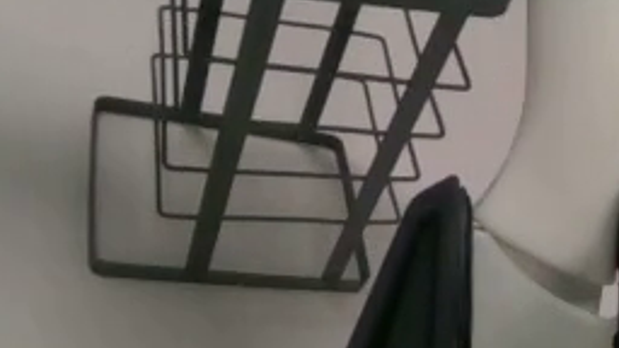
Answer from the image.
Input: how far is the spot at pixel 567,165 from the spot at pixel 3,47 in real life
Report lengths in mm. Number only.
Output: 428
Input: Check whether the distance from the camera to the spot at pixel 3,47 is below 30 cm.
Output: No
